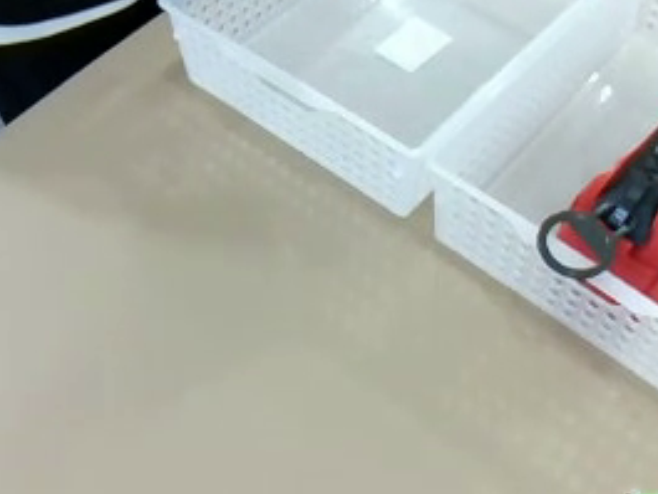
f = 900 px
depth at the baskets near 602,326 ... 19.2 inches
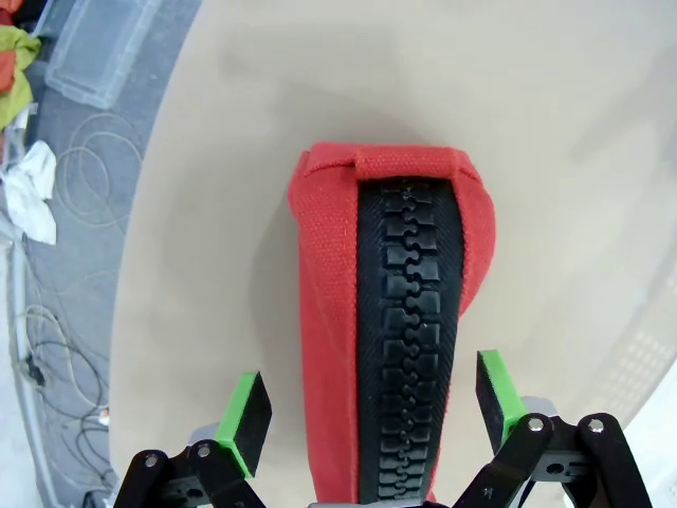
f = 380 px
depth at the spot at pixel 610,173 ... 7.1 inches
